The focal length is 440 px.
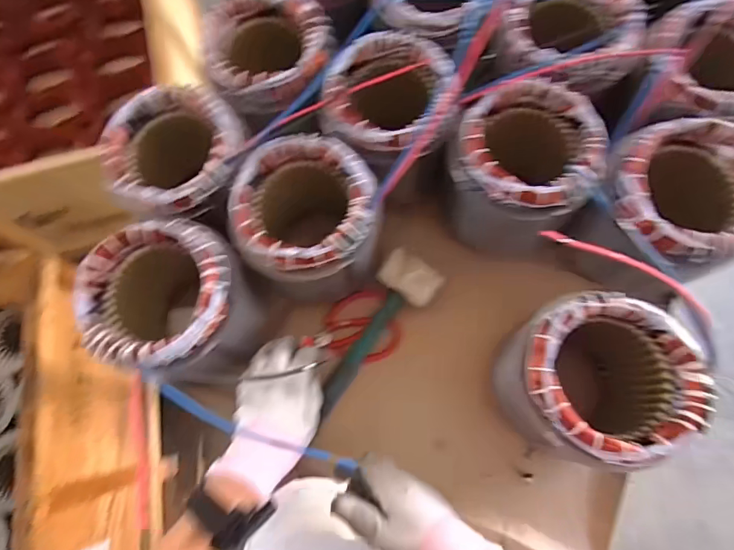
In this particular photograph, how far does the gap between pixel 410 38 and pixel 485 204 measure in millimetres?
200

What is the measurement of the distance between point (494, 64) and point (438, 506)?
1.451 ft

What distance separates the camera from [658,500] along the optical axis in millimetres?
1144

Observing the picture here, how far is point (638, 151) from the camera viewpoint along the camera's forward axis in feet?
1.393

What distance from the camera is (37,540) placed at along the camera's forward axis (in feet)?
2.213

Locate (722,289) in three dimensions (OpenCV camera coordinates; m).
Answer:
(1.152, 0.046, 1.422)

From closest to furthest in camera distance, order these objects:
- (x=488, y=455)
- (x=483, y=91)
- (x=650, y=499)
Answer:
(x=483, y=91), (x=488, y=455), (x=650, y=499)

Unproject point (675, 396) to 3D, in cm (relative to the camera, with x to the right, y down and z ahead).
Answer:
(26.9, 10.6, 38.2)

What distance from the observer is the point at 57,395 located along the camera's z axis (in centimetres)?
78.3

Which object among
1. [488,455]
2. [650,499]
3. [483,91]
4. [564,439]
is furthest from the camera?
[650,499]

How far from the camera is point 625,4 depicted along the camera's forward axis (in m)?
0.468

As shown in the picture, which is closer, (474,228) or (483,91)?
(483,91)

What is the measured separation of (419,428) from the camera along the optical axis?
0.531m

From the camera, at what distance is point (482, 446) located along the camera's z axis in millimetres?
516

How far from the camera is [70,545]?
753mm

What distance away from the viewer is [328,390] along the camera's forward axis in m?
0.499

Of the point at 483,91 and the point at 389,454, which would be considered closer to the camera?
the point at 483,91

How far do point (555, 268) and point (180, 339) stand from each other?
42.4 cm

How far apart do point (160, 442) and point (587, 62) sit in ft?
3.718

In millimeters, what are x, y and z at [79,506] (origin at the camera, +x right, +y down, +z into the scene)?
(-515, 416, 787)

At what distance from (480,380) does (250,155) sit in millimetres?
374

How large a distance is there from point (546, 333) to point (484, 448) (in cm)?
20.2

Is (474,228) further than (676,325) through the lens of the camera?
Yes
